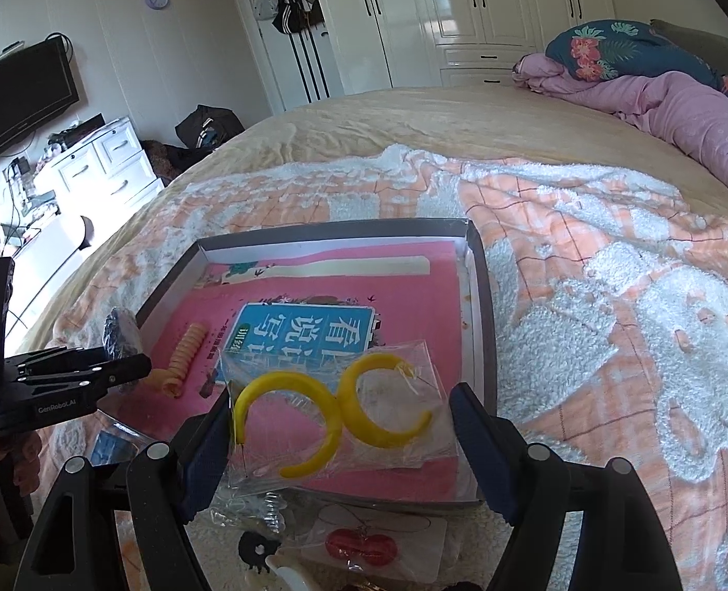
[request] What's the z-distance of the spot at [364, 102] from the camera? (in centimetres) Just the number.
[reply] 109.6
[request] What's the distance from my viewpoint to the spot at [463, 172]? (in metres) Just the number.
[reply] 0.365
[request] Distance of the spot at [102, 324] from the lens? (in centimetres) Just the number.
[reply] 31.5
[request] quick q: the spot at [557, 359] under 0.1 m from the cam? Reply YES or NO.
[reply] NO
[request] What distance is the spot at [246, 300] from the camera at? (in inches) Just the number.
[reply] 11.3
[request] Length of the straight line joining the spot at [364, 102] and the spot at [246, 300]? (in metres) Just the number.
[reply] 1.121
